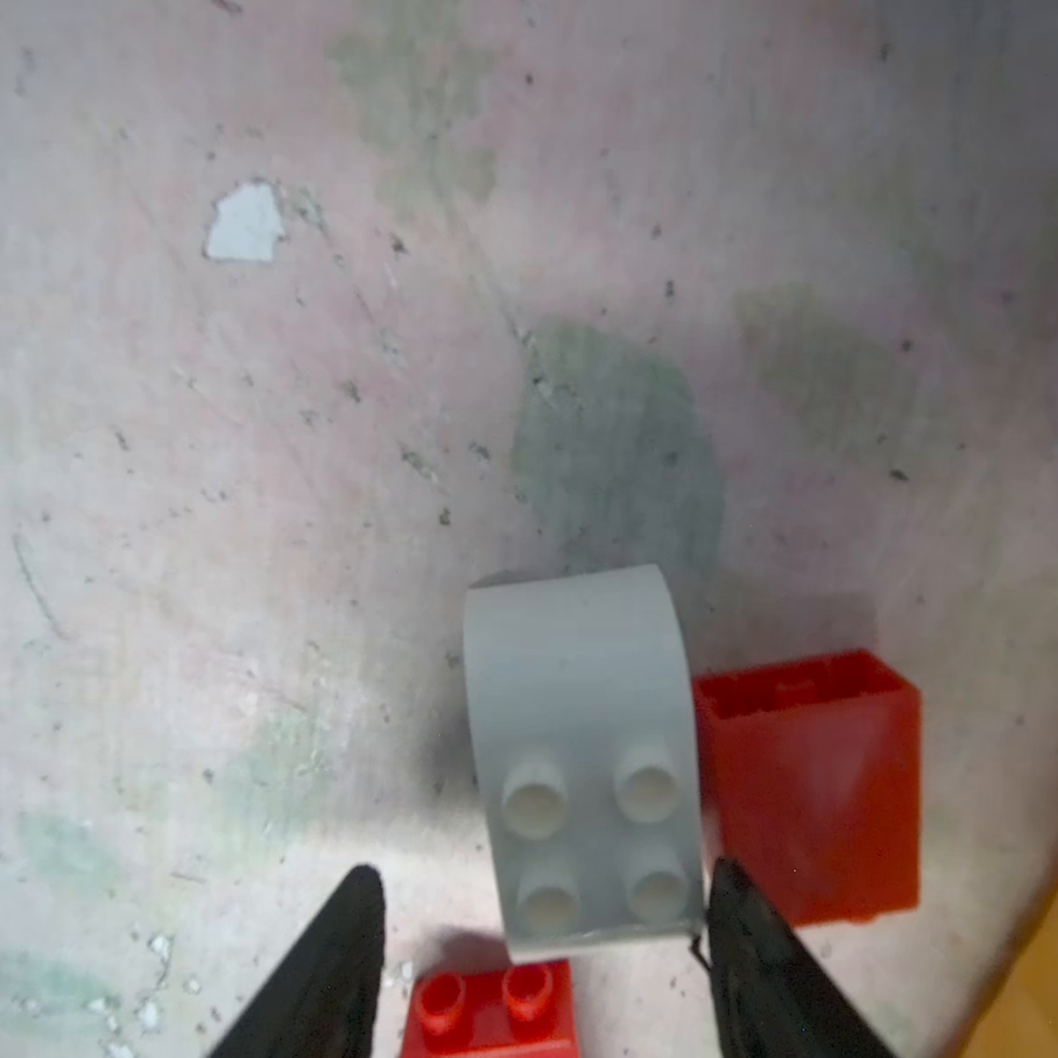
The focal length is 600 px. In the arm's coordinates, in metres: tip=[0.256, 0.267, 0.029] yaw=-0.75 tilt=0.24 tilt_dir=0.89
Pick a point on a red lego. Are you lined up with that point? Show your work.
Red lego: pixel (809, 789)
Going straight down, the gripper lands at: (528, 892)
Error right in the picture ≈ 0.042 m
Error up in the picture ≈ 0.016 m
Picture right, in the arm's axes = (cos(yaw), sin(yaw)) = (cos(-0.75), sin(-0.75)) = (0.732, -0.682)
Picture up, in the arm's axes = (-sin(yaw), cos(yaw)) = (0.682, 0.732)
Move = error right * picture right + error up * picture up = 0.042 * (0.732, -0.682) + 0.016 * (0.682, 0.732) = (0.042, -0.017) m
Goal = tip + move = (0.256, 0.267) + (0.042, -0.017) = (0.298, 0.250) m
Distance to move = sqrt(0.042^2 + (-0.017)^2) = 0.045 m
Lined up (within 0.02 m)? 0.045 >= 0.02, so no
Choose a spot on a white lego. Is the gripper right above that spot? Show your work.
White lego: pixel (581, 762)
Going straight down, the gripper lands at: (528, 892)
Error right in the picture ≈ 0.007 m
Error up in the picture ≈ 0.025 m
Picture right, in the arm's axes = (cos(yaw), sin(yaw)) = (cos(-0.75), sin(-0.75)) = (0.732, -0.682)
Picture up, in the arm's axes = (-sin(yaw), cos(yaw)) = (0.682, 0.732)
Move = error right * picture right + error up * picture up = 0.007 * (0.732, -0.682) + 0.025 * (0.682, 0.732) = (0.022, 0.014) m
Goal = tip + move = (0.256, 0.267) + (0.022, 0.014) = (0.278, 0.281) m
Distance to move = sqrt(0.022^2 + 0.014^2) = 0.026 m
Lined up (within 0.02 m)? 0.026 >= 0.02, so no
